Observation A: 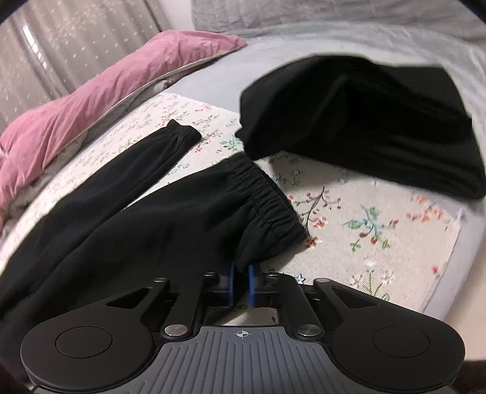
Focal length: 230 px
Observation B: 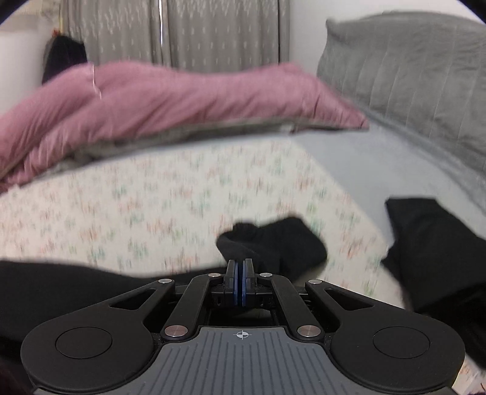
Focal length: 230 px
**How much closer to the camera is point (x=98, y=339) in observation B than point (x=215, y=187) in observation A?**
14.4 cm

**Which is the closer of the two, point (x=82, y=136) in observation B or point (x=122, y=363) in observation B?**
point (x=122, y=363) in observation B

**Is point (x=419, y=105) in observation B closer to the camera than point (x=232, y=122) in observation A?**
no

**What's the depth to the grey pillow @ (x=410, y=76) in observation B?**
approx. 65.2 cm

